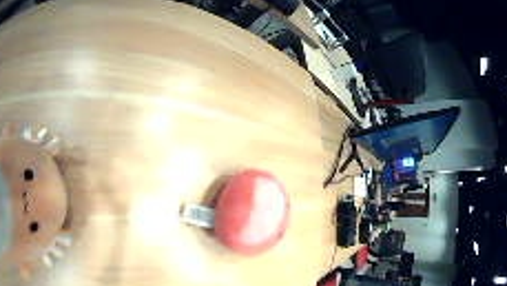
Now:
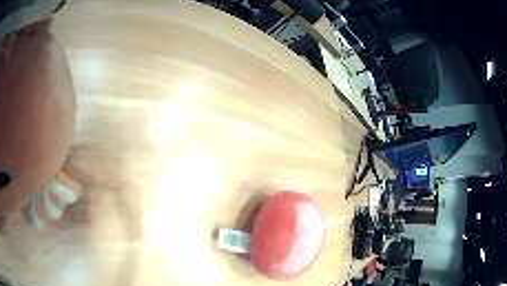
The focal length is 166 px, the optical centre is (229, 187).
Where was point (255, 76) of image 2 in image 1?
[227, 68]
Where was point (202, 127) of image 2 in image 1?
[173, 115]
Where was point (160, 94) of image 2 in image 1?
[136, 88]
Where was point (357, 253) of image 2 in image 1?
[341, 241]
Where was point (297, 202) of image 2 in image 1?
[257, 179]
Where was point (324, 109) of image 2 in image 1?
[300, 99]
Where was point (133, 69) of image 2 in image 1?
[114, 68]
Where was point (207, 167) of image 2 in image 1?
[177, 150]
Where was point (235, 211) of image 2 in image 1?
[202, 190]
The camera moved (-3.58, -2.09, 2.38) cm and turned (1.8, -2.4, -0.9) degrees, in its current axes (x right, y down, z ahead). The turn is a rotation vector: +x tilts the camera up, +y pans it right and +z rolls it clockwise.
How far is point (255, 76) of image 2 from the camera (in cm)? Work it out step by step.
Match in image 1: (227, 68)
Lens distortion: too large to triangulate
Depth ≈ 26.3 cm
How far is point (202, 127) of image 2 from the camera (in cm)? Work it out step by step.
Match in image 1: (173, 115)
Lens distortion: too large to triangulate
Depth ≈ 21.2 cm
